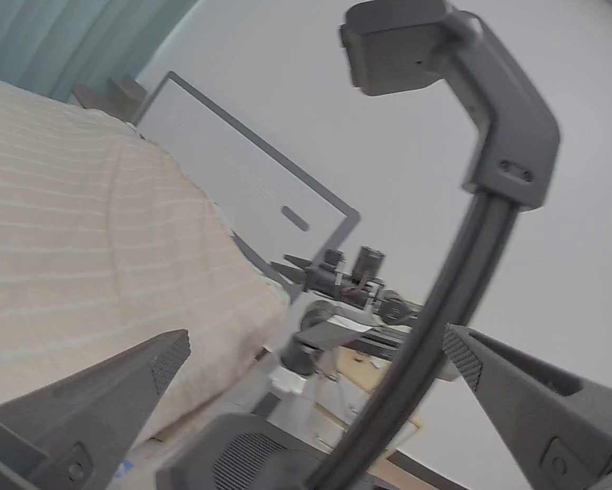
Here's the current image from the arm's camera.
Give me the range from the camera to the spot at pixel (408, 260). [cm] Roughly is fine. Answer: ~109 centimetres
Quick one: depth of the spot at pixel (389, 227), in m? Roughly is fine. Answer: ~1.10 metres
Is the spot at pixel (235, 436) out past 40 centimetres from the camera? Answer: no
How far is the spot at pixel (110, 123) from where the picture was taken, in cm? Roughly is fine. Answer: ~121 centimetres
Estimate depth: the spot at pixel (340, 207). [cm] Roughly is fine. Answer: ~114 centimetres
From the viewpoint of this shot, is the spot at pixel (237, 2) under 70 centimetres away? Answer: no
